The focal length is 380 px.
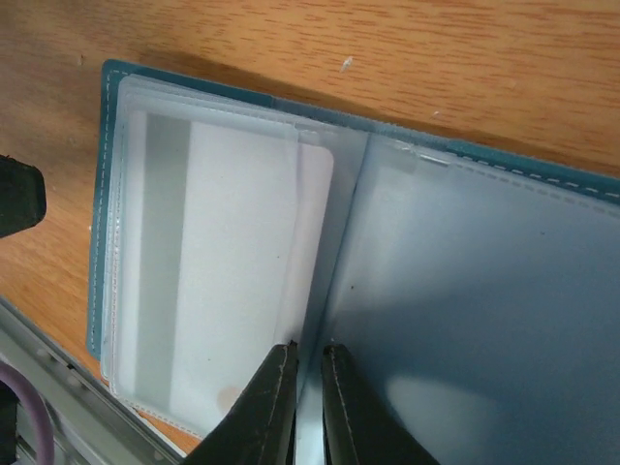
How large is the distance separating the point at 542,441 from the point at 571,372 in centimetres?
1.5

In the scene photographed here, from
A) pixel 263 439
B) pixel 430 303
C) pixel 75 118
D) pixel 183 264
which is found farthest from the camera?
pixel 75 118

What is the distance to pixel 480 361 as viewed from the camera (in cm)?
7.5

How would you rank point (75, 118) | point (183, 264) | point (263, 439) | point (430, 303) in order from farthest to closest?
point (75, 118) → point (183, 264) → point (430, 303) → point (263, 439)

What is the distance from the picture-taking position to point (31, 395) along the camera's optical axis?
18.3 cm

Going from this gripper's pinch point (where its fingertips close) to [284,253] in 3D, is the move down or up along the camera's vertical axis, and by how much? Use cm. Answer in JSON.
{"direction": "up", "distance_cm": 2.8}

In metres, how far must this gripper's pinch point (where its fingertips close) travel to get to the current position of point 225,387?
0.025

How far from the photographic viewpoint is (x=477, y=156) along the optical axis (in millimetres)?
74

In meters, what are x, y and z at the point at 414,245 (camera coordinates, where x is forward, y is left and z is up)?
(0.078, -0.022, -0.003)

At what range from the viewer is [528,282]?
0.227 feet

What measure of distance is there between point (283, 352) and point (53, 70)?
14.0 centimetres

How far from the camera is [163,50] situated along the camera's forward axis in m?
0.114

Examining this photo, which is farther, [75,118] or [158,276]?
[75,118]

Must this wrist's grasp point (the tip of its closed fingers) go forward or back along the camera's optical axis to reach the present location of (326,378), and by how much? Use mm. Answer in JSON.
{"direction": "back", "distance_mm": 19}

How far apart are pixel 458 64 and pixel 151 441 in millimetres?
199

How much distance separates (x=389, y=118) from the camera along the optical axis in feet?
0.275

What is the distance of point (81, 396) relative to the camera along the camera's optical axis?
19.6 cm

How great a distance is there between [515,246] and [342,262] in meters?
0.035

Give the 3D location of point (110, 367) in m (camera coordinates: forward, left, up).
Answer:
(0.117, 0.061, -0.043)

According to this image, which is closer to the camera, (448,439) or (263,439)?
(263,439)

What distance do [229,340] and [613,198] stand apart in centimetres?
8.8

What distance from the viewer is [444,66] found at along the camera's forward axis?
0.252 feet

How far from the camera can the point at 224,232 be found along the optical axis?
3.68 inches

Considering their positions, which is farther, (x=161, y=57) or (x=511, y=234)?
(x=161, y=57)

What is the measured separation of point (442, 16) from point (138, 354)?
0.117m

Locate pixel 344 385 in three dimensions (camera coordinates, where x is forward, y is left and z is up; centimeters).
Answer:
(6.9, -0.7, -2.8)

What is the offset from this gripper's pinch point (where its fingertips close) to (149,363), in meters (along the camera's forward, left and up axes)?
(0.016, 0.047, -0.006)
